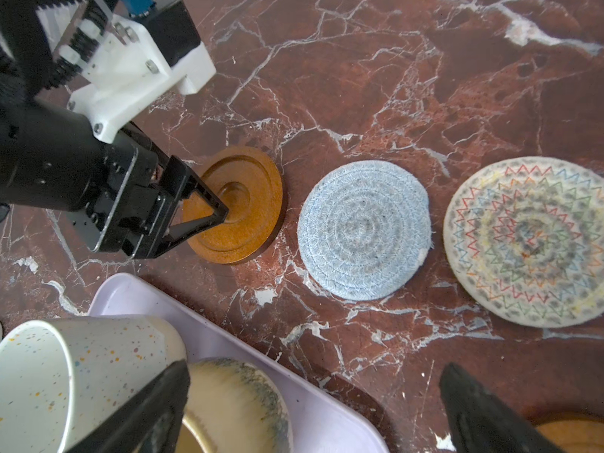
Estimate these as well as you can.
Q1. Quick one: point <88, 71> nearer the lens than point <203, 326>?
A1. Yes

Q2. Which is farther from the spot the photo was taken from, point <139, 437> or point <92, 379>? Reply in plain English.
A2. Point <92, 379>, I'd say.

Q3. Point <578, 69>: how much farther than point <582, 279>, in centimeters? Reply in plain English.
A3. 3.2cm more distance.

